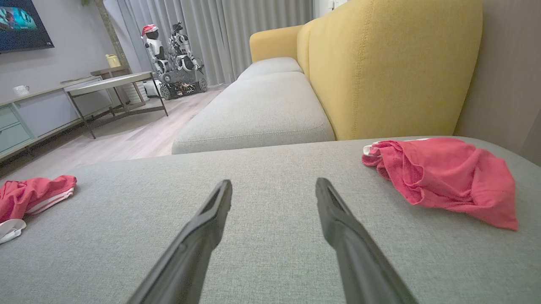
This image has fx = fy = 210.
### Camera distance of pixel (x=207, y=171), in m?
Approximately 0.409 m

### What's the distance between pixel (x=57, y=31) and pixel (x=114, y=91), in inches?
Approximately 33.2 in

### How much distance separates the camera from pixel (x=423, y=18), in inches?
Approximately 17.1 in

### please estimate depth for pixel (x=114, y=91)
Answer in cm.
Approximately 259.7 cm

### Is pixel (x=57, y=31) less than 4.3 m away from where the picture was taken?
Yes

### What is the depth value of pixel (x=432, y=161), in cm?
Approximately 26.0 cm

